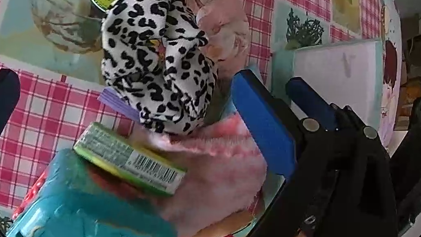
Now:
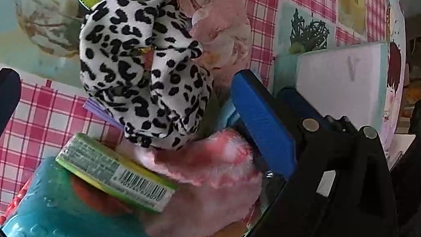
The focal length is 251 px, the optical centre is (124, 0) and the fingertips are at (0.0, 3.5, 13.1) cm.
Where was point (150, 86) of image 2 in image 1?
[164, 72]
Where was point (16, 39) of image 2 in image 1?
[32, 37]
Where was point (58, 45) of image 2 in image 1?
[72, 42]
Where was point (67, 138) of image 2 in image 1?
[80, 130]
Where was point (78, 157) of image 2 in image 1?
[94, 145]
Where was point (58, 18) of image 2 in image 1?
[71, 18]
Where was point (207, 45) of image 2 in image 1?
[211, 38]
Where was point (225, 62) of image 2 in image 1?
[227, 55]
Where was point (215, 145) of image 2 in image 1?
[221, 129]
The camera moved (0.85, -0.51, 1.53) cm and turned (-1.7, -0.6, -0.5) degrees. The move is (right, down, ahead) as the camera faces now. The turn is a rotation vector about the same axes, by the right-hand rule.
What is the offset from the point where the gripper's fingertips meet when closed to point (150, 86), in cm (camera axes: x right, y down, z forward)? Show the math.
Same point in image 1: (164, 72)
Lens distortion: small
With the camera's turn undone = (164, 72) rotated by (1.7, 0.6, 0.5) degrees = (166, 64)
Parallax in y = 64 - 86 = -22 px
Pixels from centre = 64 - 0 = 64 px
Depth = (focal length * move down - pixels from centre * move ahead) / parallax = (251 * (-0.51) - 64 * 1.53) / (-22) = (-128.01 - 97.92) / (-22) = -225.93 / (-22) = 10.3 cm
Right of the camera ≈ 1.1 cm
Down from the camera ≈ 3.7 cm
From the fingertips = (right, down, depth) - fingertips = (1.1, 3.7, 10.3) - (0.0, 3.5, 13.1) = (1.1, 0.2, -2.8) cm
If I closed now, would that point be between the fingertips? maybe
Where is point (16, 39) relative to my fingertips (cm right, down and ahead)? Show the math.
Same point in image 1: (32, 37)
Lens distortion: too large to triangulate
Depth by eye ≈ 15.8 cm
Right of the camera ≈ -7.3 cm
Down from the camera ≈ 2.6 cm
From the fingertips = (right, down, depth) - fingertips = (-7.3, 2.6, 15.8) - (0.0, 3.5, 13.1) = (-7.3, -0.9, 2.7) cm
If I closed now, would that point be between the fingertips? no
